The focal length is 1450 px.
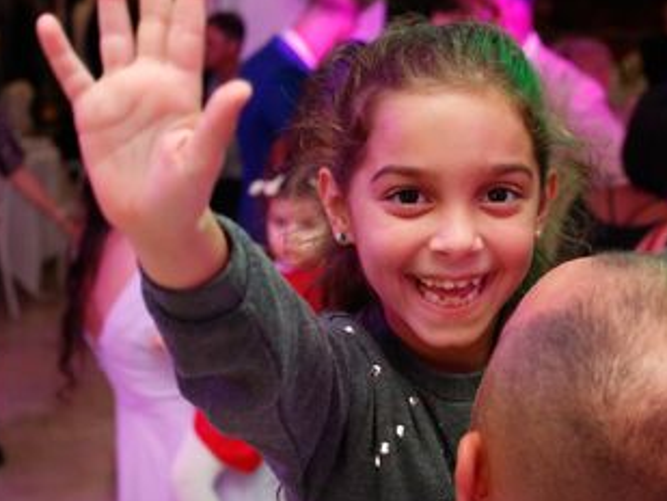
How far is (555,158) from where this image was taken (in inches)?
52.8

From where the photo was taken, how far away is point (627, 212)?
2922 millimetres

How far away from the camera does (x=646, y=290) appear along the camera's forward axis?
89 centimetres

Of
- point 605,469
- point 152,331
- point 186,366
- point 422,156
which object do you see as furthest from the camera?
point 152,331

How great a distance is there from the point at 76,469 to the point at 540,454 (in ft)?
13.7

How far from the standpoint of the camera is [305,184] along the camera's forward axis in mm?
1466

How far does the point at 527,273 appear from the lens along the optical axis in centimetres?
135

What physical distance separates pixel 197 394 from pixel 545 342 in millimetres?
300

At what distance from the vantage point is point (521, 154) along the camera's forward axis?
1242mm

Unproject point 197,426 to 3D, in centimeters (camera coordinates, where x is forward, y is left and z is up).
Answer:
(256, 24, -31)

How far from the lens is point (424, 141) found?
121cm

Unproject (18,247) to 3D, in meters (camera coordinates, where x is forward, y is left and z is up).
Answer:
(7.34, 1.59, 0.02)

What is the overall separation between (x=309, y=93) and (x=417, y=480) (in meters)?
0.47

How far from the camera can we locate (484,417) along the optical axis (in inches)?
36.4

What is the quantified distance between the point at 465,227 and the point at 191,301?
0.30 m

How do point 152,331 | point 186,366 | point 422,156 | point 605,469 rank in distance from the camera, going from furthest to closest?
1. point 152,331
2. point 422,156
3. point 186,366
4. point 605,469

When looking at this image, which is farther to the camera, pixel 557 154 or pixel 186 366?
pixel 557 154

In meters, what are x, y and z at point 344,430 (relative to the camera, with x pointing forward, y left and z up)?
(1.22, -0.01, -0.15)

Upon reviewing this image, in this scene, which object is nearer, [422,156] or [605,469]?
[605,469]

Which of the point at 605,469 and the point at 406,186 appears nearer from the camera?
the point at 605,469

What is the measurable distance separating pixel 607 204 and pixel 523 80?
1.71 meters

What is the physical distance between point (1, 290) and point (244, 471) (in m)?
4.90

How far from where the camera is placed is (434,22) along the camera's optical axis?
1.41m
